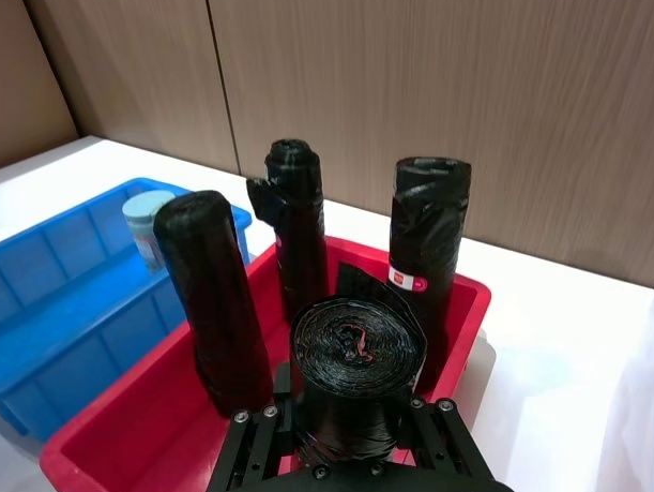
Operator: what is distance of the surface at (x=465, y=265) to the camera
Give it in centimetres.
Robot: 44 centimeters.
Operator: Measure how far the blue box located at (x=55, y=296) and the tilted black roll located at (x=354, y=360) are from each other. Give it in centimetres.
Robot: 41 centimeters.
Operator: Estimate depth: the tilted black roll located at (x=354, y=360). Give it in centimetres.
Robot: 12 centimeters.
